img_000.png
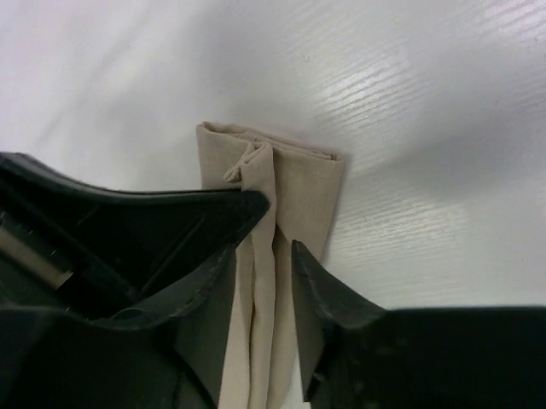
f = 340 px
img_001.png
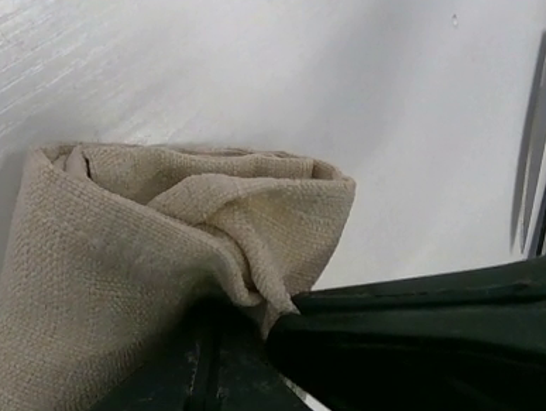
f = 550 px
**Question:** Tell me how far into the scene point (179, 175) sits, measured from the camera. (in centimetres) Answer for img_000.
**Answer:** 25.6

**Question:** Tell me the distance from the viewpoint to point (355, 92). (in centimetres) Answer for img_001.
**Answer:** 19.7

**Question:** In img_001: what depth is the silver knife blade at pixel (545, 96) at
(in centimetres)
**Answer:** 29.8

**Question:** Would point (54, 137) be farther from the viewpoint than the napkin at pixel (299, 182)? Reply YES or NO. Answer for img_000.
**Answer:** YES

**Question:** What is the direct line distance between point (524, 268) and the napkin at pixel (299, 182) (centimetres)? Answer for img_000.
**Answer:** 12.1

